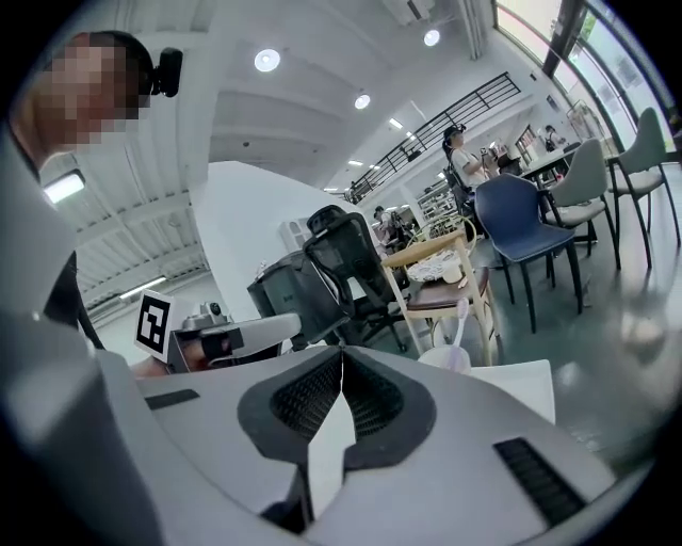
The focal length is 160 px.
The z-distance from the camera to the spot at pixel column 410, row 148 is 460cm.
The camera is separated from the spot at pixel column 275, row 135 by 420cm.
The spot at pixel column 275, row 221 has a depth from the camera of 284cm.
The camera sees the spot at pixel column 283, row 177 at a depth of 329cm.
